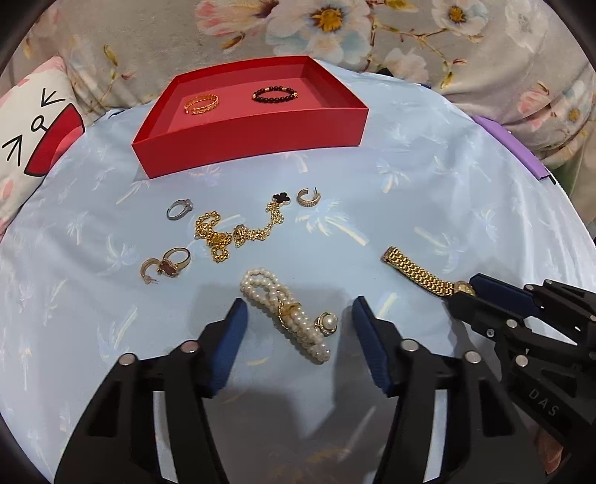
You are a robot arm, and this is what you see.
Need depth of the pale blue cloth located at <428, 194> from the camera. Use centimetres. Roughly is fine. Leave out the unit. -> 20
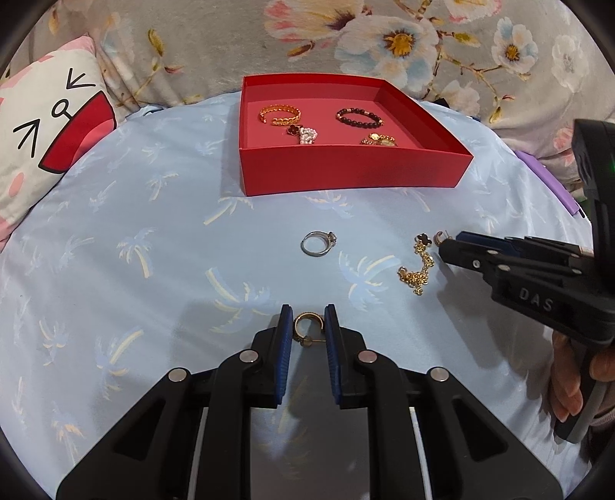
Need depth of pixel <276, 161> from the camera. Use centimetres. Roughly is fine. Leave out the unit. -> 17
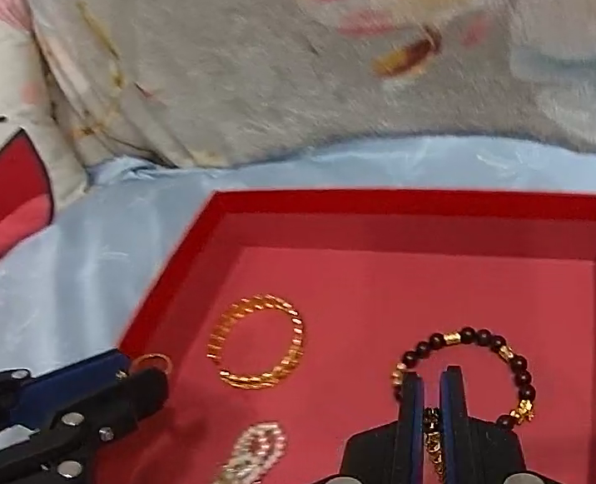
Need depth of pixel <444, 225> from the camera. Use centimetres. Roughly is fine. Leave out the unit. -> 27
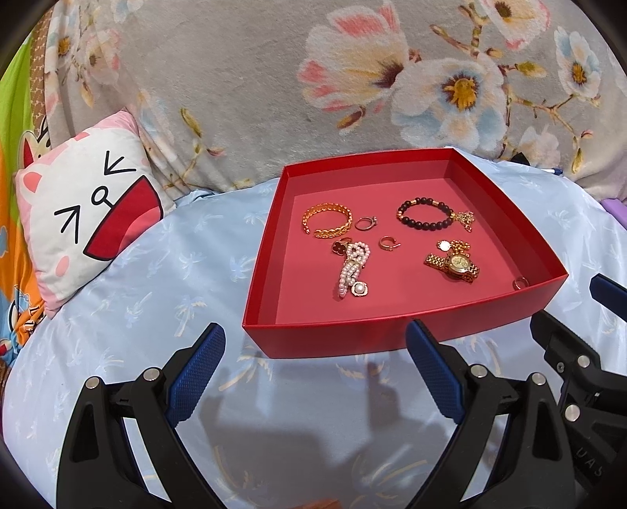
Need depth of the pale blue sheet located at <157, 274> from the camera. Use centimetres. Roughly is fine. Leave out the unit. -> 28
